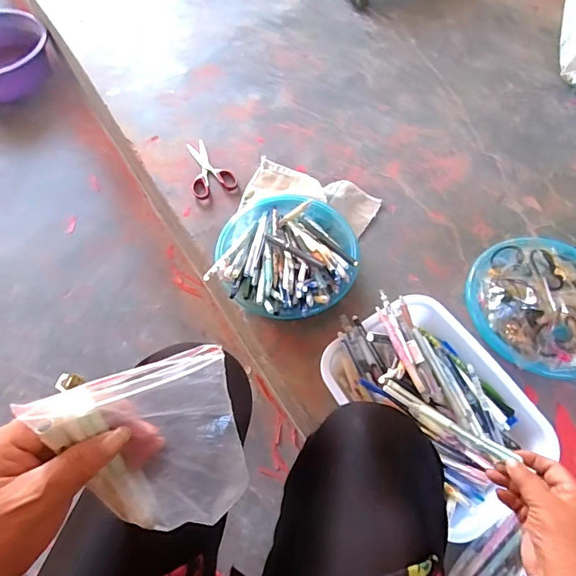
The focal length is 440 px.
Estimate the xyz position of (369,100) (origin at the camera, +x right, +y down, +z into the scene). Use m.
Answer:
(0.178, -0.411, 0.972)

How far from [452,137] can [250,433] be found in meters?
0.714

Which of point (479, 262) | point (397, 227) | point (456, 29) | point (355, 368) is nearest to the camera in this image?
point (355, 368)

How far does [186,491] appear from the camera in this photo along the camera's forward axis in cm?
31.8

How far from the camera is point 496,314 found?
0.646 meters

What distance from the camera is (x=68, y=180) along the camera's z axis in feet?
3.549

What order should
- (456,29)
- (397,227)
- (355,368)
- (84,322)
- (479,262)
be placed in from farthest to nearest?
1. (456,29)
2. (84,322)
3. (397,227)
4. (479,262)
5. (355,368)

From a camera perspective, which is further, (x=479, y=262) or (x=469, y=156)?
(x=469, y=156)

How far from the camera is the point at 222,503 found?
1.125ft

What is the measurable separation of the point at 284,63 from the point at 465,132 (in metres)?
0.437

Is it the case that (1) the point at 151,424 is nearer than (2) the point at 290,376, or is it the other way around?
(1) the point at 151,424

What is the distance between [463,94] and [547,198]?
0.310 m

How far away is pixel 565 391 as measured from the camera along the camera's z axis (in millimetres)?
659

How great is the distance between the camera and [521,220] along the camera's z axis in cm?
81.8

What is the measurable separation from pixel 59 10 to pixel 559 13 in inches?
49.80

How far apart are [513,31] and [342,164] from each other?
63.4 centimetres

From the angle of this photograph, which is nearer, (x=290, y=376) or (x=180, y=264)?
(x=290, y=376)

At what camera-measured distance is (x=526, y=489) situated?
1.414 feet

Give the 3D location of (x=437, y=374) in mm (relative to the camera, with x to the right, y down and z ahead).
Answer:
(206, 118, 609)

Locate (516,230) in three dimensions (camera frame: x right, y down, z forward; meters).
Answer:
(0.418, -0.106, 0.812)

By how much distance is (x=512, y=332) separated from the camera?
2.035 ft

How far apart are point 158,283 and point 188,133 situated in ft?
1.095

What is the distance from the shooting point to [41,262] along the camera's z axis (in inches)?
38.37
